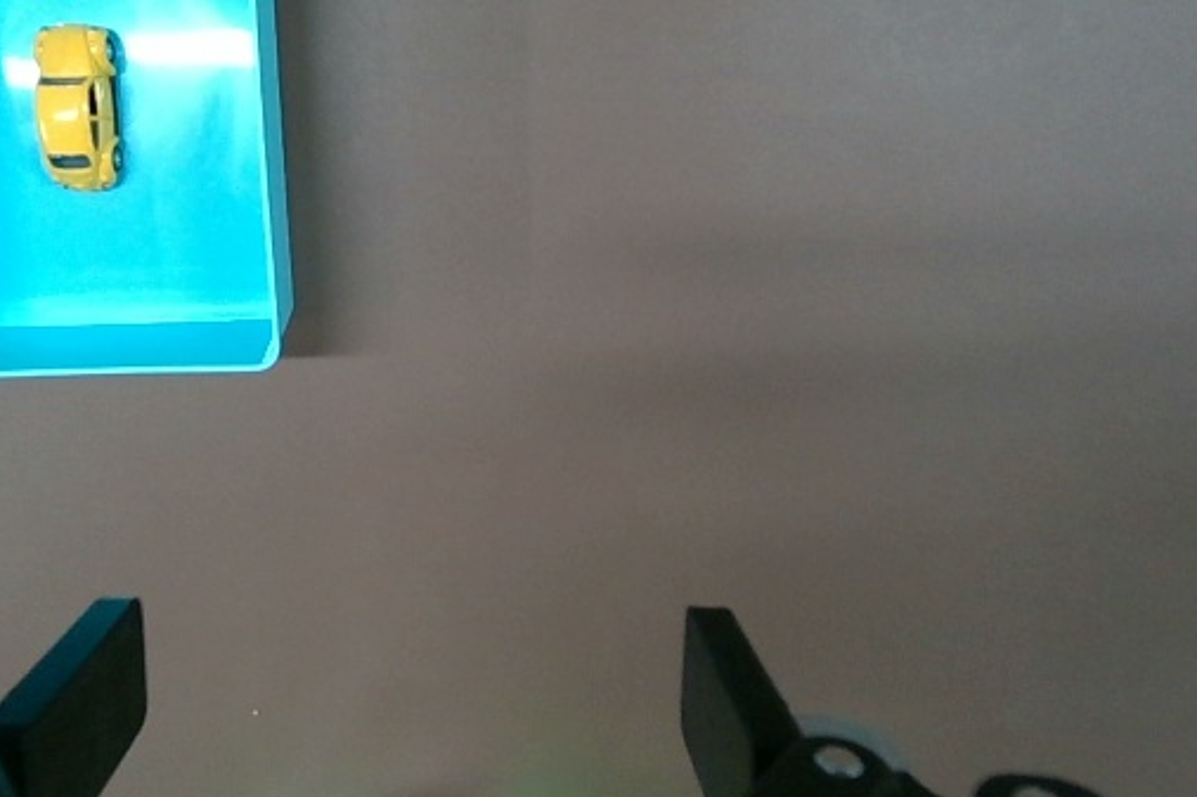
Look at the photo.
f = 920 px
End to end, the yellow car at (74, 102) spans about 10.4 centimeters.
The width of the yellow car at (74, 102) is 4.7 centimeters.
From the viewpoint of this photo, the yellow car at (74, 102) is 57.5 centimeters away.
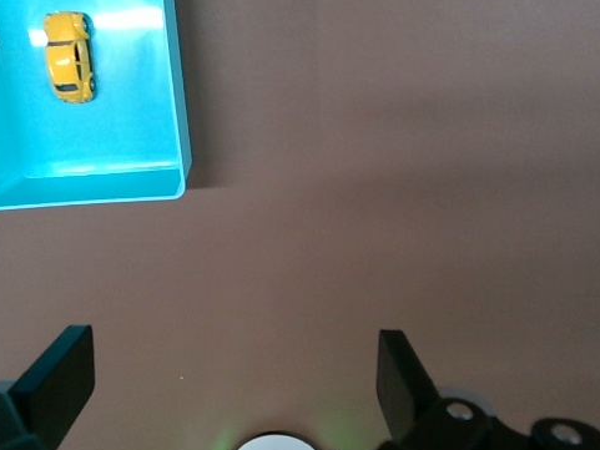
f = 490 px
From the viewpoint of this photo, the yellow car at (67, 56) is 55.2 centimeters away.
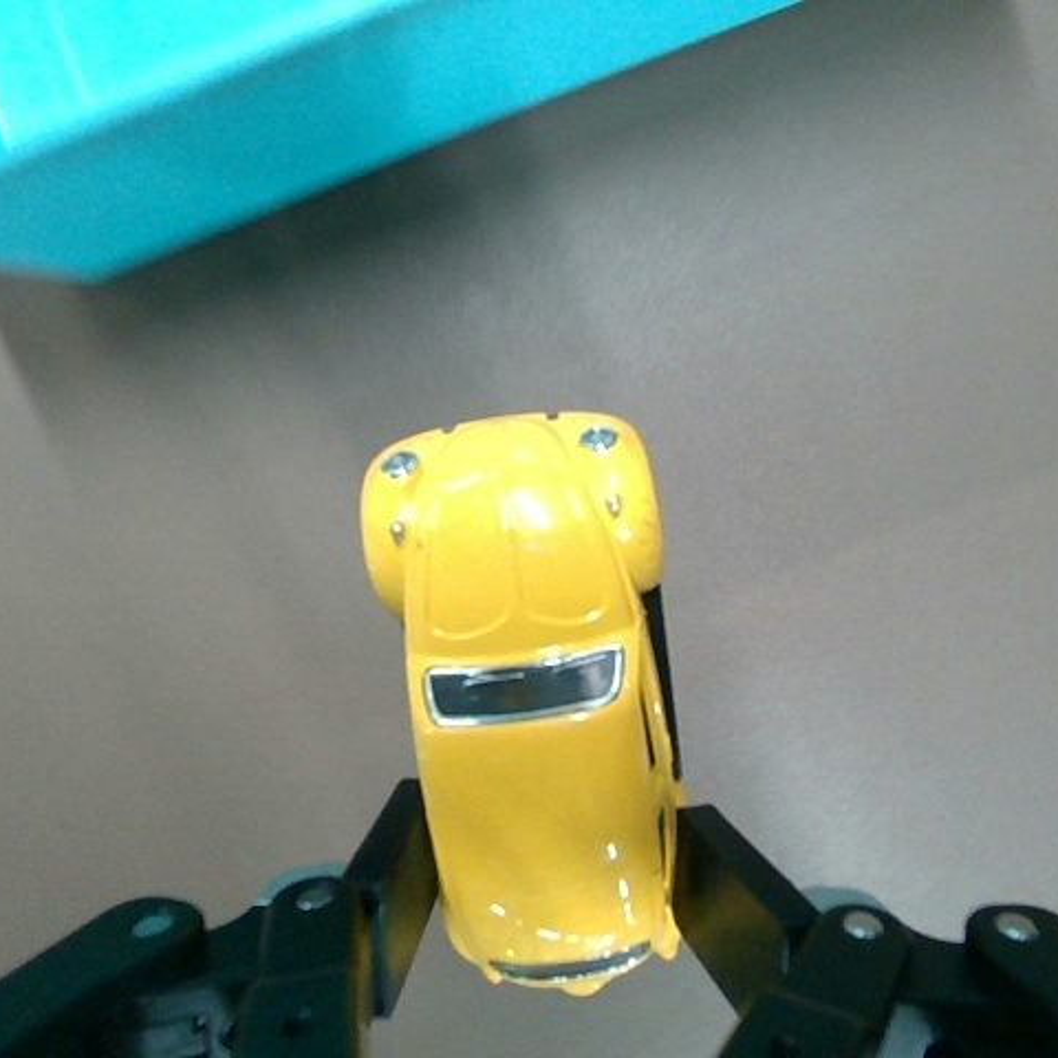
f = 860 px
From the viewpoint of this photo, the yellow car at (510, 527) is 12.6 centimeters away.
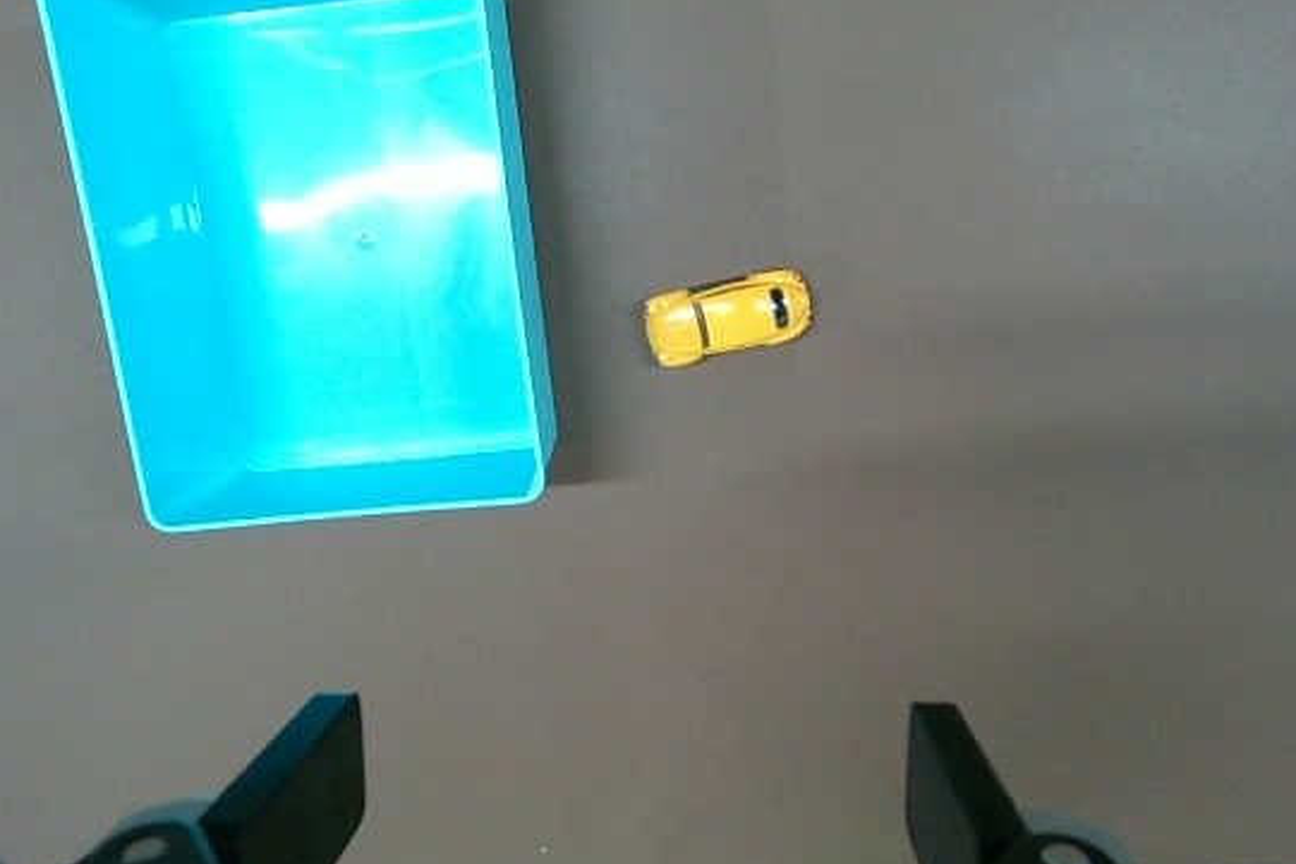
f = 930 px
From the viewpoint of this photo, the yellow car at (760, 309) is 58.5 centimeters away.
